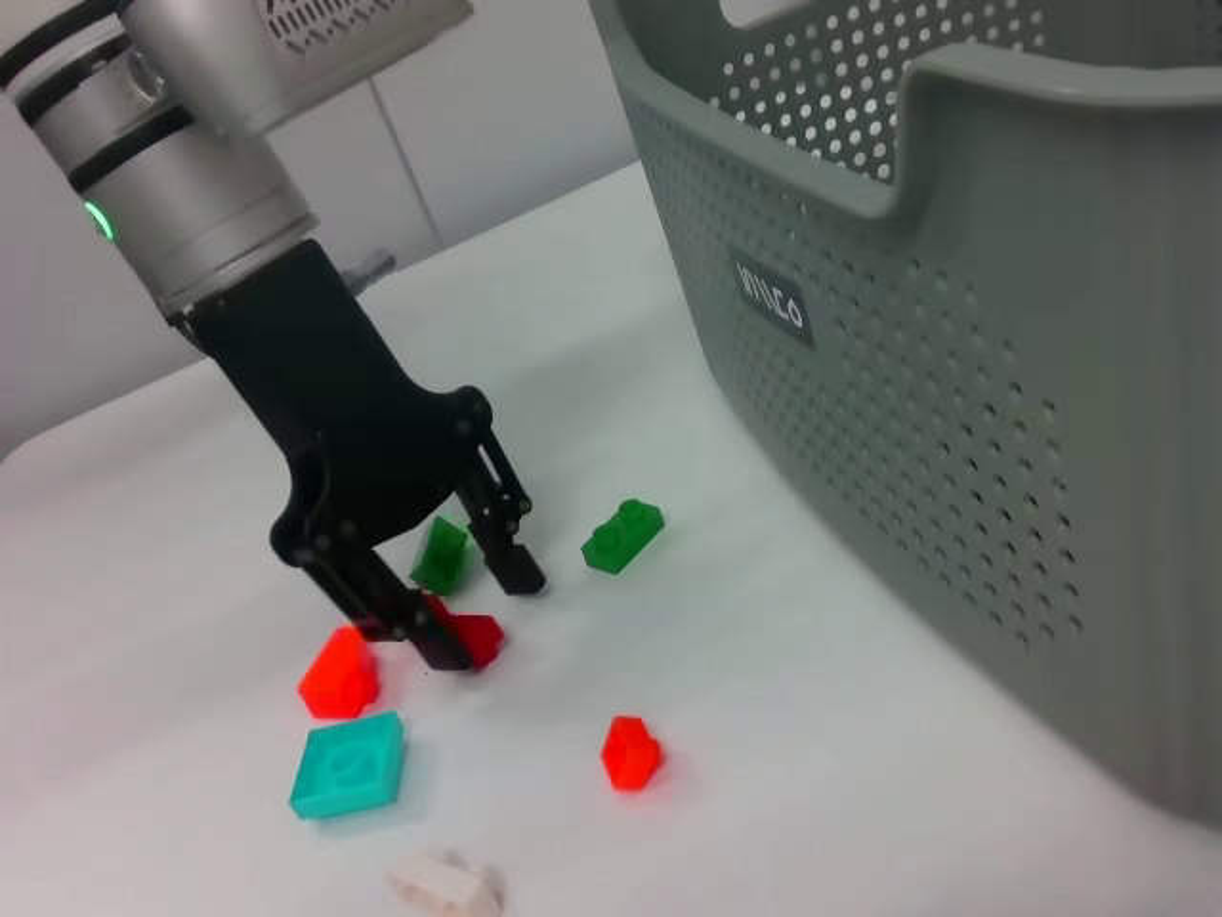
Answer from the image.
Operator: If each object's y is its pixel distance from the top edge of the image, which is nearer zero, the blue block at pixel (350, 772) or the small green block at pixel (634, 526)?
Robot: The small green block.
Operator: Reading the scene right to left like a line of text, which comes first, the small green block at pixel (634, 526) or the blue block at pixel (350, 772)?
Robot: The small green block.
Operator: Tap the small green block at pixel (634, 526) on its right side, camera view. Does the small green block at pixel (634, 526) end up farther or closer, relative to the red block at pixel (337, 688)?
Robot: Closer.
